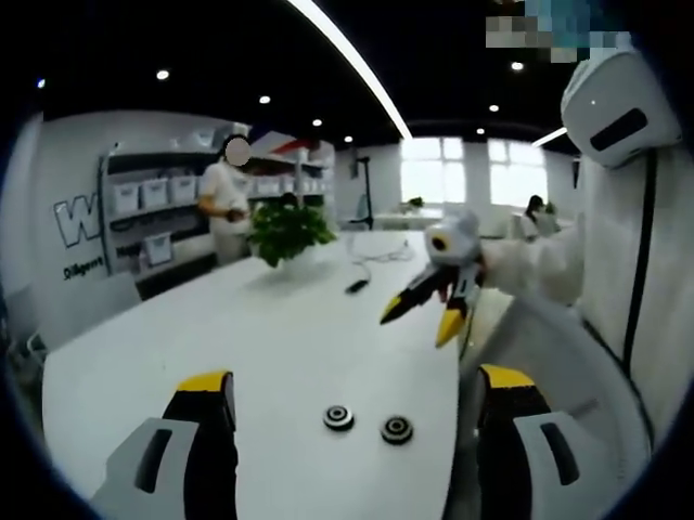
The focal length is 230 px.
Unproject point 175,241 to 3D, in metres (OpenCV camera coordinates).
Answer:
(-2.053, -0.284, 2.086)

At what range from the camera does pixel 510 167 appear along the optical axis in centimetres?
388.1

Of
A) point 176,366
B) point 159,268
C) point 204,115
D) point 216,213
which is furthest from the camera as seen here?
point 204,115

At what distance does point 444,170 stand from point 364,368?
16.801ft

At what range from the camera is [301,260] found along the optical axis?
0.900m

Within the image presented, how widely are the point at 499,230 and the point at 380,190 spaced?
9.650 ft

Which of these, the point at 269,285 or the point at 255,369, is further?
the point at 269,285

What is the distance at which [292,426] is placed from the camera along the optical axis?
27.1 centimetres

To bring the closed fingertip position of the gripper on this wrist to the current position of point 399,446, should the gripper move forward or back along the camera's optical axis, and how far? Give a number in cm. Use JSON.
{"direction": "forward", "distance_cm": 11.5}

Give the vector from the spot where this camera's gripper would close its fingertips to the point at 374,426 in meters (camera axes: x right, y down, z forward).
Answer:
(0.029, 0.171, 0.155)

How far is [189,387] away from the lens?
71 millimetres

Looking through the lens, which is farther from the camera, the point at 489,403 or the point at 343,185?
the point at 343,185

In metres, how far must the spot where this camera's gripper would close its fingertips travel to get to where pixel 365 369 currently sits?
0.311

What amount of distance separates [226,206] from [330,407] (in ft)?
5.001

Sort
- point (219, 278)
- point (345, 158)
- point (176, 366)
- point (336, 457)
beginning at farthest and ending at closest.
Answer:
point (345, 158)
point (219, 278)
point (176, 366)
point (336, 457)

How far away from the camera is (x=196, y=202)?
183.2 centimetres

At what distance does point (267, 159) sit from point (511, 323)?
10.458ft

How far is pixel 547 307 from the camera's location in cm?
21.5

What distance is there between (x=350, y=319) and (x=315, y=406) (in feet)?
0.953

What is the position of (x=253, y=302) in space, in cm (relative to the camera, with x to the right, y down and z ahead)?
(-32.6, 12.3, 70.3)

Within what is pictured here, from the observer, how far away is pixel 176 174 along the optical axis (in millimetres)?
1921

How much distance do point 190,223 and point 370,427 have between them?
9.539 ft

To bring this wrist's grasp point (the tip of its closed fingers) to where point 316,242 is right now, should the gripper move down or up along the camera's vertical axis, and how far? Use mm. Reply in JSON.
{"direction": "up", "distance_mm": 150}

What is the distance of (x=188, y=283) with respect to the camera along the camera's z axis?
0.926m

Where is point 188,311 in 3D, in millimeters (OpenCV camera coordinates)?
(-567, 159, 639)

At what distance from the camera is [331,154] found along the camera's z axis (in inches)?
174.38
